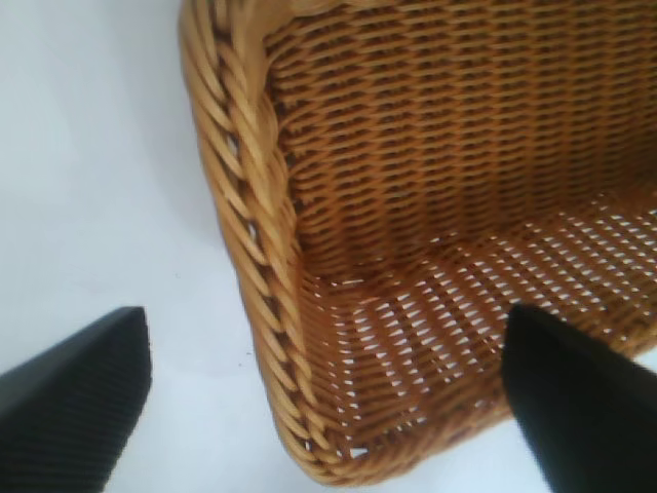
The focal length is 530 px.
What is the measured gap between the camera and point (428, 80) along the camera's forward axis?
23.0 centimetres

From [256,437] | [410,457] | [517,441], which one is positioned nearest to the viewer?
[410,457]

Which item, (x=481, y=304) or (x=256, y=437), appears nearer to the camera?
(x=481, y=304)

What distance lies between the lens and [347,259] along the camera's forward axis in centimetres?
25.0

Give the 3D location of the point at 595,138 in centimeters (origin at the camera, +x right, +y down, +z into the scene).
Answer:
(13.6, -4.9, 27.8)

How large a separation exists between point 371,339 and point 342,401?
4.0 centimetres

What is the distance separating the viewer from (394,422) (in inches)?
7.87

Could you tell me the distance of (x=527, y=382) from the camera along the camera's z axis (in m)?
0.111

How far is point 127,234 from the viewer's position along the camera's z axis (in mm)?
221

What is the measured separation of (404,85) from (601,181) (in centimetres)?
13.8

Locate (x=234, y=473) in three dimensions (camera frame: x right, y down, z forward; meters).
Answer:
(-0.056, 0.134, 0.297)

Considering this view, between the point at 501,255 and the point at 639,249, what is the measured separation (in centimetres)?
7.0

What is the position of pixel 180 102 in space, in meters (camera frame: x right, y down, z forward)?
(-0.062, -0.052, 0.213)

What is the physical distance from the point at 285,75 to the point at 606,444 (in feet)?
0.536

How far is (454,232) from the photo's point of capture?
26.9 centimetres

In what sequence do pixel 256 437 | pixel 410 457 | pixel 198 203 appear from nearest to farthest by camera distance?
pixel 410 457 → pixel 198 203 → pixel 256 437

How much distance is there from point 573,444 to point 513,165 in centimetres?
19.2

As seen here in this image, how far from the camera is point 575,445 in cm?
9.3

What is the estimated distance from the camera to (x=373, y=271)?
25.7cm

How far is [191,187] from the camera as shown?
22.6 centimetres

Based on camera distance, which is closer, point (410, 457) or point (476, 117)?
point (410, 457)

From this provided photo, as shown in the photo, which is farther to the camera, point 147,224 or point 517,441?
point 517,441

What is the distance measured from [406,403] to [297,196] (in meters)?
0.095
